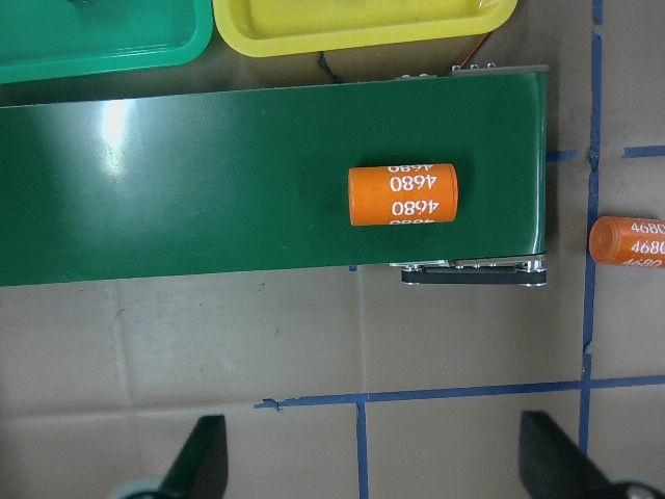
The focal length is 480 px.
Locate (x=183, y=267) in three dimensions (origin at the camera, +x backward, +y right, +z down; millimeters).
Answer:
(-406, -131, 18)

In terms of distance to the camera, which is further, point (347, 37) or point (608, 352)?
point (608, 352)

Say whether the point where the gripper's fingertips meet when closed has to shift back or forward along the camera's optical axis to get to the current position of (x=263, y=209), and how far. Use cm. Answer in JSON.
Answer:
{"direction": "forward", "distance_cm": 24.1}

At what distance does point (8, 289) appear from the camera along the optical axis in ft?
1.579

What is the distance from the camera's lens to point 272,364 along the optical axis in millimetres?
500

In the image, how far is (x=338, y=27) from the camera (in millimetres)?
440

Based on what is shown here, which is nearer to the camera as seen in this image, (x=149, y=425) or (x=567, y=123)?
(x=567, y=123)

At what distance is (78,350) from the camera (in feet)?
1.621

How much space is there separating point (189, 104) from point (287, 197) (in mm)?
107

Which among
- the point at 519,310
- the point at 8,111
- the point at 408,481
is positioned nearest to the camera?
the point at 8,111

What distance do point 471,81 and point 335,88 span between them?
0.358ft

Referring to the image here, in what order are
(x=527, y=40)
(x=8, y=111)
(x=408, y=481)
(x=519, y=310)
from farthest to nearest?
(x=408, y=481) → (x=519, y=310) → (x=527, y=40) → (x=8, y=111)

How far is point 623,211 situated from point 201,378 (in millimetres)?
462

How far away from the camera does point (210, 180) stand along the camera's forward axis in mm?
396

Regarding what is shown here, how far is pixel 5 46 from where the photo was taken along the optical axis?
0.439 m

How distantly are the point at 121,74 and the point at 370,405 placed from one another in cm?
41.0

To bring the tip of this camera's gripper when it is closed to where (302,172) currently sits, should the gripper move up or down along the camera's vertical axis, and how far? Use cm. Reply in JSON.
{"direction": "up", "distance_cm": 12.1}

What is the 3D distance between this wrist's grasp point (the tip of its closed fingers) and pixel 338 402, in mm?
364

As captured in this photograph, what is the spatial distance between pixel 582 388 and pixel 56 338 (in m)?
0.551

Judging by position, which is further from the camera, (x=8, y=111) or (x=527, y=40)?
(x=527, y=40)

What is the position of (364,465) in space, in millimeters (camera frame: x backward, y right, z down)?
(-521, 28, 238)

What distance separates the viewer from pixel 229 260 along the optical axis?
1.333ft

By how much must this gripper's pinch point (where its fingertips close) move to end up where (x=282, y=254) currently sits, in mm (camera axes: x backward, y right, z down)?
(-247, -59, -53)

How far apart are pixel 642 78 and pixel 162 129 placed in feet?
1.445

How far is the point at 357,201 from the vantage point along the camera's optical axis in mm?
369

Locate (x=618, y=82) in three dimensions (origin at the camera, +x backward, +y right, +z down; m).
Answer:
(-0.454, 0.266, -0.155)

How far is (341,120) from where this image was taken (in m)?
0.390
